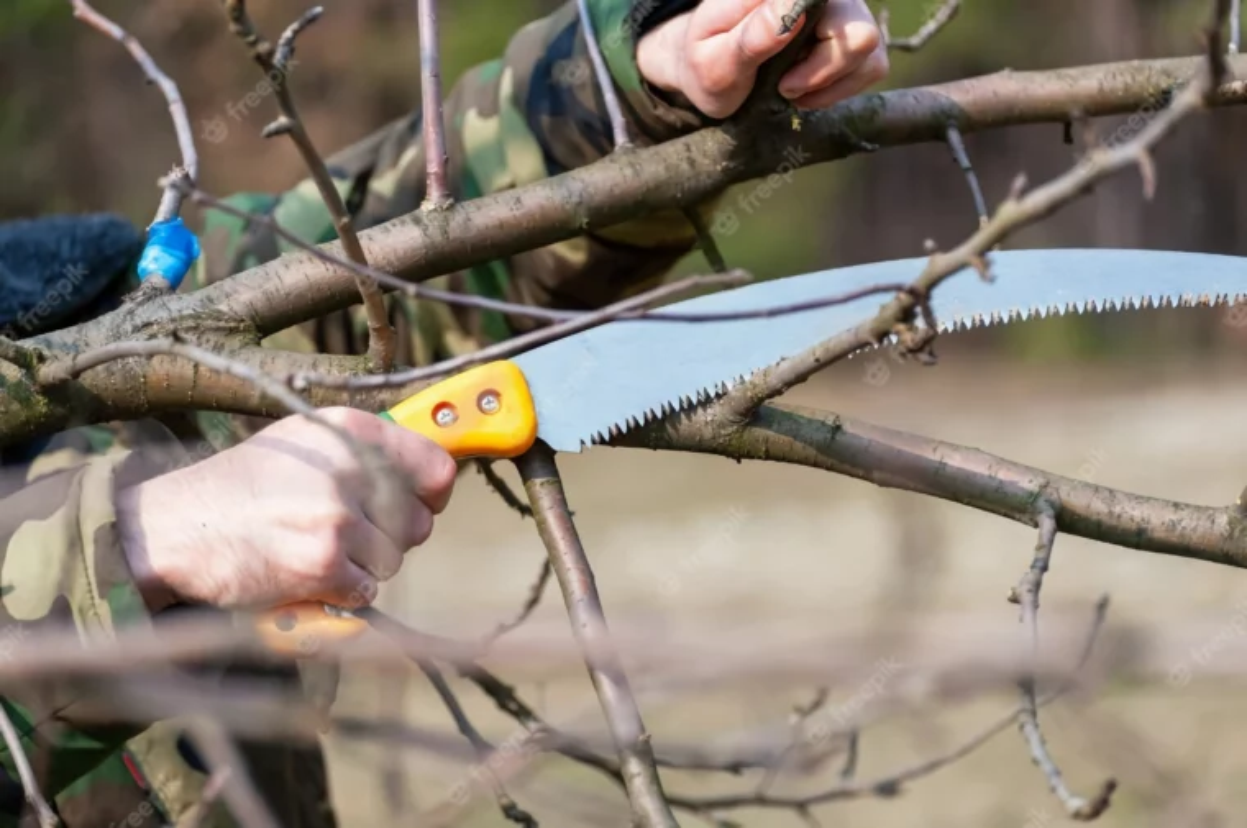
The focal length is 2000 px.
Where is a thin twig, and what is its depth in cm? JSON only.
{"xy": [970, 256], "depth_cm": 60.7}
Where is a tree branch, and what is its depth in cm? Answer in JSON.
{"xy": [655, 187], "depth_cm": 87.3}
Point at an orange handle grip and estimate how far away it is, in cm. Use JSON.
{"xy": [453, 427], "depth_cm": 75.4}
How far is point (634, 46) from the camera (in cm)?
89.7
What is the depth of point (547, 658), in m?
0.487
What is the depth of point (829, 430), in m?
0.757
